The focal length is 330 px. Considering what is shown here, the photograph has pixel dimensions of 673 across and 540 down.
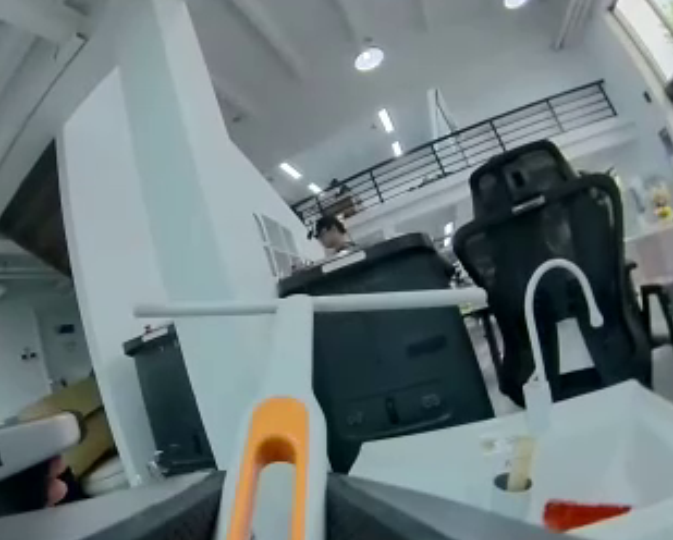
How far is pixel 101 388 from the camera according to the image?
3.919 ft

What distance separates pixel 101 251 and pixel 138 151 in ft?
2.706

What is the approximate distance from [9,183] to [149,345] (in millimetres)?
1716

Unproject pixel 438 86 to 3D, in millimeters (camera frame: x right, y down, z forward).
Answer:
(1771, -3077, 5307)

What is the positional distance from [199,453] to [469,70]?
251.12 inches

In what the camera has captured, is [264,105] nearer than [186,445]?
No

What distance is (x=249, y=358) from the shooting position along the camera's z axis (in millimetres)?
705

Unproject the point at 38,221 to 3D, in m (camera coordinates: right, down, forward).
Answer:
(-2.349, -0.489, 1.990)

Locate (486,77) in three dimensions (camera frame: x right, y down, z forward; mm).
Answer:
(2534, -3178, 5085)

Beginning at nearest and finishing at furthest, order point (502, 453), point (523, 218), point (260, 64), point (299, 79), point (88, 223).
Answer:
point (502, 453) → point (523, 218) → point (88, 223) → point (260, 64) → point (299, 79)

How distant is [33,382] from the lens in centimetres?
264.6

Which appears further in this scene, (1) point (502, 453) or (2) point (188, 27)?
(2) point (188, 27)

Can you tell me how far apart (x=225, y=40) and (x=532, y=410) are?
541.1 cm

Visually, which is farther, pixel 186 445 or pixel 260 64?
pixel 260 64

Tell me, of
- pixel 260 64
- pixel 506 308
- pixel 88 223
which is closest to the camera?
pixel 506 308

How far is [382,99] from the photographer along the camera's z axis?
554.4 cm

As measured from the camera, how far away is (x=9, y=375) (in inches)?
95.61

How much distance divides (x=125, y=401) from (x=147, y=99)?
1.247 m

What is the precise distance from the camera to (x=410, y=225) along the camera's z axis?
5.756 metres

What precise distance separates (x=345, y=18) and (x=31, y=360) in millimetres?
6225

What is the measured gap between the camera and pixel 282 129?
5859 millimetres

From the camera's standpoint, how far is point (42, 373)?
2776 mm

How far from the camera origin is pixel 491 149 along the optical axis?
510.9 centimetres
